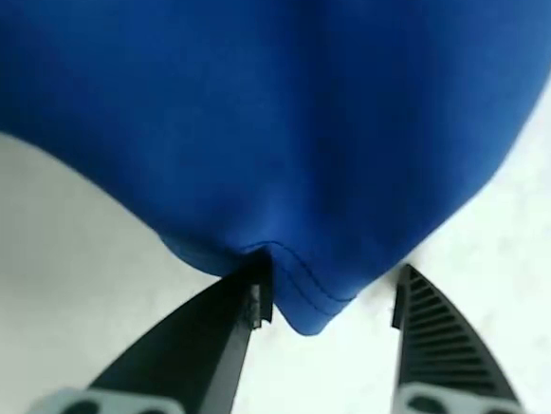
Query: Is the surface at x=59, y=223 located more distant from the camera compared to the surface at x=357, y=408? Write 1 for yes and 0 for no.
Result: 0
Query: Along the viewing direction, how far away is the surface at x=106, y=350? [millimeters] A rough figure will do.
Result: 136 millimetres
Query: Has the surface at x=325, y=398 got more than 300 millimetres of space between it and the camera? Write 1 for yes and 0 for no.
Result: 0
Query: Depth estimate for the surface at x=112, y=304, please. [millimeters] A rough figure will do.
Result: 129 millimetres
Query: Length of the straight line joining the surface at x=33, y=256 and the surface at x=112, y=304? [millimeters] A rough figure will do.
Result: 25 millimetres
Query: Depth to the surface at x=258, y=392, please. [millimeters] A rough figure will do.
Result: 150 millimetres
